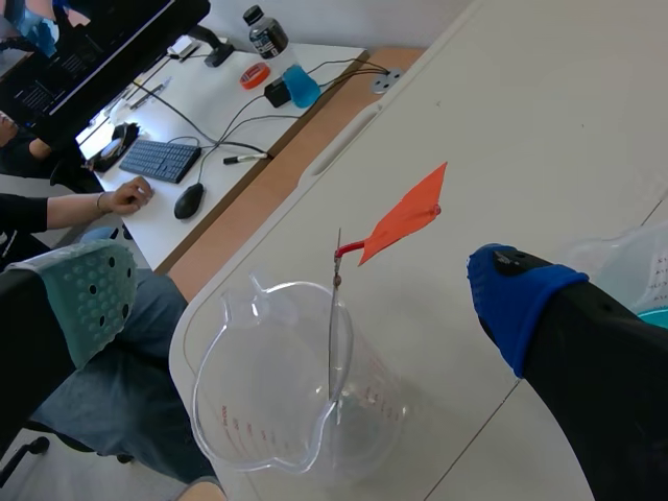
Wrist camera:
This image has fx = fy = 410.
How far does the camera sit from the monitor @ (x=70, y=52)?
40.8in.
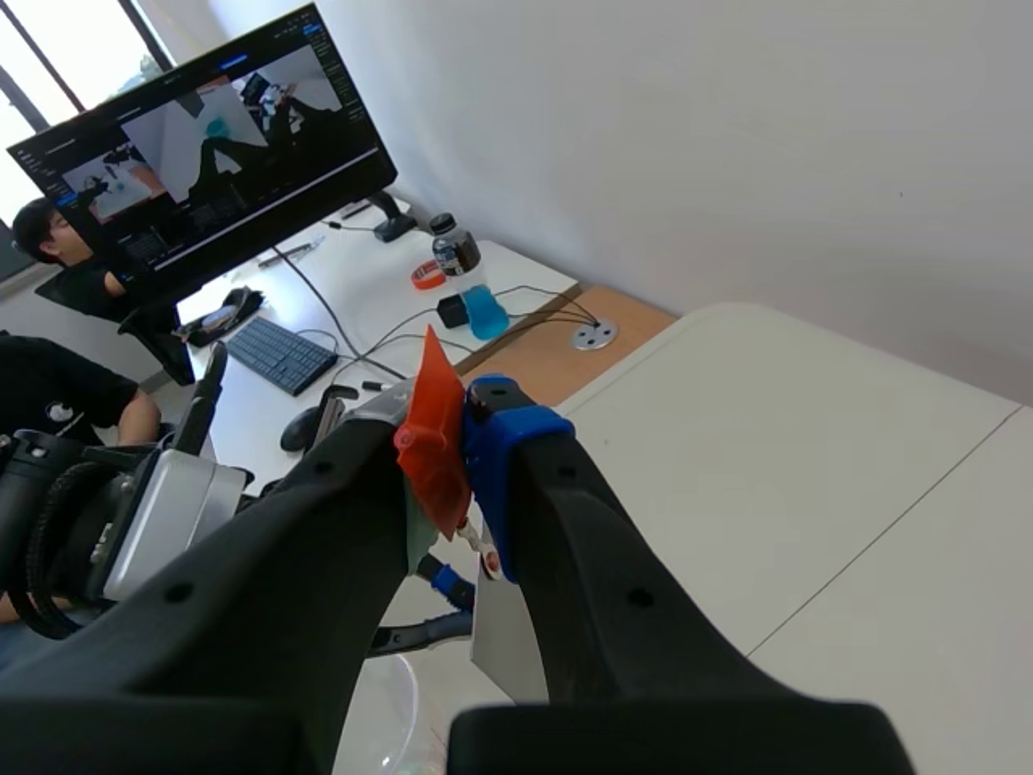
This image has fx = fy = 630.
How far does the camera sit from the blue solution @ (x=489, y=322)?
42.7in.
